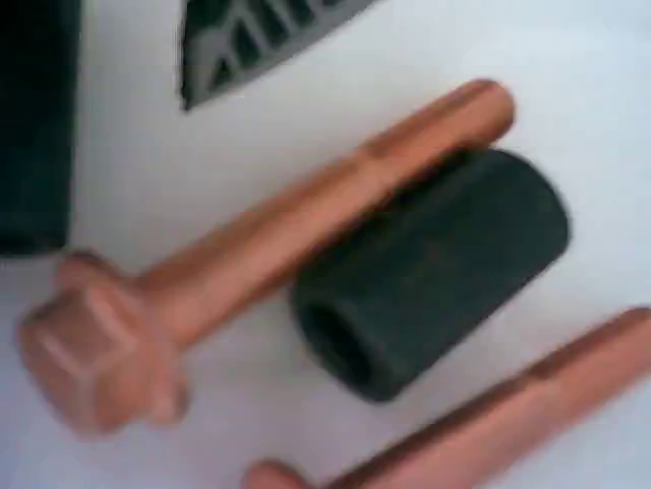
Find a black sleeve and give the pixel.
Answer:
(427, 269)

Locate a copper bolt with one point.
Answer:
(276, 214)

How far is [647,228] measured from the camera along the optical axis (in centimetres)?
12.5
